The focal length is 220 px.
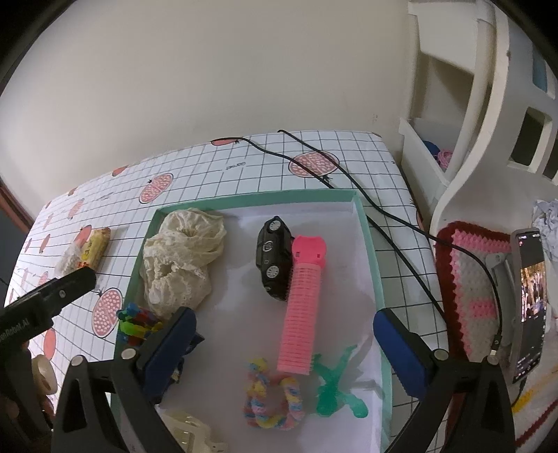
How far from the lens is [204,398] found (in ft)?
0.421

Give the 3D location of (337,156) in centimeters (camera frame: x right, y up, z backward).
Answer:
(8.1, 11.1, -26.2)

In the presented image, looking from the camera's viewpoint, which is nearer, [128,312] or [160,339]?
[160,339]

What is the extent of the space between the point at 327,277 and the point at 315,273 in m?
0.024

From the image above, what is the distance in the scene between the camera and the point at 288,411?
11.3 centimetres

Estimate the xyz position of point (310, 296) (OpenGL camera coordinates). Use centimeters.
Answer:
(2.3, -4.0, -14.5)

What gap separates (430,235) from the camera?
0.168 metres

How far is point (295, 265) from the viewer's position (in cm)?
15.9

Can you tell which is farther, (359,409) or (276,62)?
(276,62)

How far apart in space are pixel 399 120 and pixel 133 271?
1.638 ft

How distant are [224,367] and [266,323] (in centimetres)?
5.1

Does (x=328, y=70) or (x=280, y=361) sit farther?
(x=328, y=70)

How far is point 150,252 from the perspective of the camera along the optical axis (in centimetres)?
17.9

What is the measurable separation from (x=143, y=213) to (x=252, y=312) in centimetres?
22.0

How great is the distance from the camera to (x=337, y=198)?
20.0 centimetres

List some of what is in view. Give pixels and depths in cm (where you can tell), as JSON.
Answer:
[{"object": "pastel braided band", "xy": [272, 401]}, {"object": "pink hair roller", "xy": [302, 307], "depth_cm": 14.2}, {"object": "black cable", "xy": [356, 184]}, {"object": "black toy car", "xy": [272, 258], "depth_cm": 16.1}]

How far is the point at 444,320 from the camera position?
131mm

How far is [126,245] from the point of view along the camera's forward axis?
0.236 m
